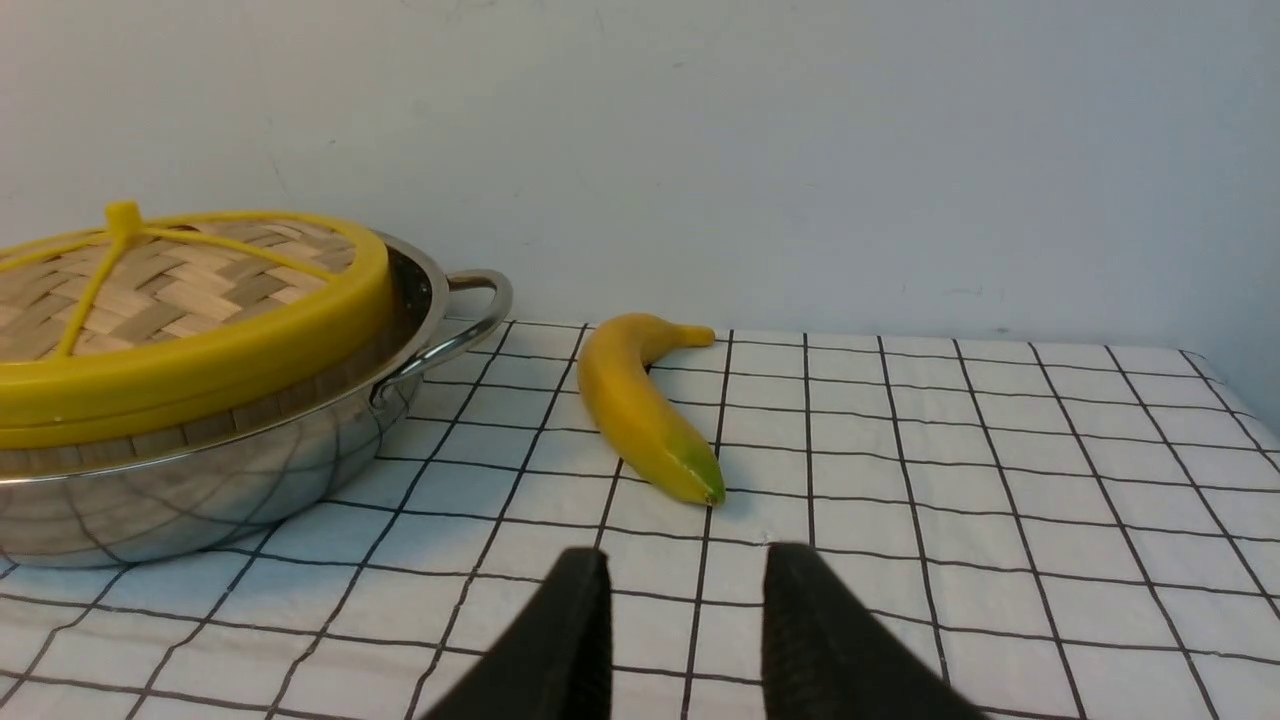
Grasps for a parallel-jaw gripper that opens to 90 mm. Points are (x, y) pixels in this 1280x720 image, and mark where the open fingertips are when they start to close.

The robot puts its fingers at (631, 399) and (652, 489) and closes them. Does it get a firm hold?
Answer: No

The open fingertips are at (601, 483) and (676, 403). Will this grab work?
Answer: Yes

